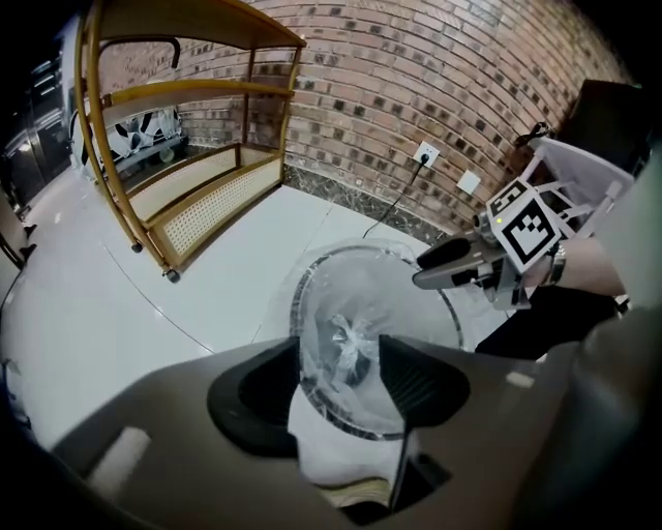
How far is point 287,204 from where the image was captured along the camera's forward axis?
0.678 m

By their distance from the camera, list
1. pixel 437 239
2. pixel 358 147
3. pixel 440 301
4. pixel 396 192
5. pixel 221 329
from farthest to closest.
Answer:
pixel 437 239, pixel 396 192, pixel 358 147, pixel 221 329, pixel 440 301

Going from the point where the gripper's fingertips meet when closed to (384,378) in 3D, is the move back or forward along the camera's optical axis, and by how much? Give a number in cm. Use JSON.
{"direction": "back", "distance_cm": 2.4}

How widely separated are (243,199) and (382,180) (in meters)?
0.599

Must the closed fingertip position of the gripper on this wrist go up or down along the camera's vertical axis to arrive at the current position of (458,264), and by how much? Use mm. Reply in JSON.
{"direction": "up", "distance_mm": 51}

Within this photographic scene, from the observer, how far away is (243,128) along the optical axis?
555 millimetres

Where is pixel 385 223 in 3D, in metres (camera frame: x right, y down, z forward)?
(0.269, -0.212, 0.798)

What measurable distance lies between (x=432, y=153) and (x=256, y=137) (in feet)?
2.767

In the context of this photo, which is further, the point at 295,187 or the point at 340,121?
the point at 295,187

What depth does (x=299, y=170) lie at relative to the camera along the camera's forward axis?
708mm

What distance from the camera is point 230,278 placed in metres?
0.396

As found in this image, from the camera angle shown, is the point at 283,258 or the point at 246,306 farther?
the point at 283,258

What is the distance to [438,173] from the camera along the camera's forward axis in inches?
22.07

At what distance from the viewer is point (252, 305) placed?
14.70 inches

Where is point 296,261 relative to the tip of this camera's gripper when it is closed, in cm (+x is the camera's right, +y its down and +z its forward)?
(-13.3, -5.8, 39.1)

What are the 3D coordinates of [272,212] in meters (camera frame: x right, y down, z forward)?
(-0.262, -0.211, 0.616)

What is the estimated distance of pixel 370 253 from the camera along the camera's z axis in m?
0.230

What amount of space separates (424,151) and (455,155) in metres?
0.140

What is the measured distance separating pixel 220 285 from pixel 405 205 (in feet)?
2.705

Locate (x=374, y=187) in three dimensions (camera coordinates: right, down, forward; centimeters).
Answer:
(19.3, -36.1, 69.7)

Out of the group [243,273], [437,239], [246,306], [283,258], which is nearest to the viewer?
[246,306]

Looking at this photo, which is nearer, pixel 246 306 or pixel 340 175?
pixel 246 306

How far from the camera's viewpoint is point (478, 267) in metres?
0.147

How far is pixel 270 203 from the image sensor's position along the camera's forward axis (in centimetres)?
65.0

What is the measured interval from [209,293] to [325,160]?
0.709 metres

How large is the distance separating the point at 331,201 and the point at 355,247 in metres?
0.648

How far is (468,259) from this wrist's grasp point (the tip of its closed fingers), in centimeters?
17.4
